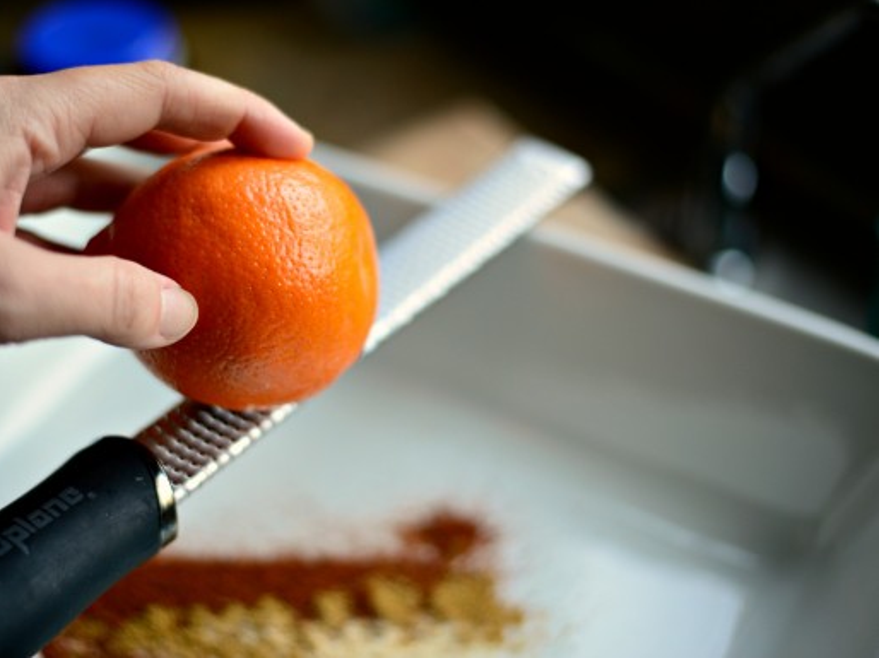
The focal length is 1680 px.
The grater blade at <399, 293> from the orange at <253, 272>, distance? Close to 9.7cm.
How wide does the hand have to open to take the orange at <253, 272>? The orange at <253, 272>: about 6.9cm.
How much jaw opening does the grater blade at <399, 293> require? Roughly 2.5cm.
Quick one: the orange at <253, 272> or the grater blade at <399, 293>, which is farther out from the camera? Farther: the grater blade
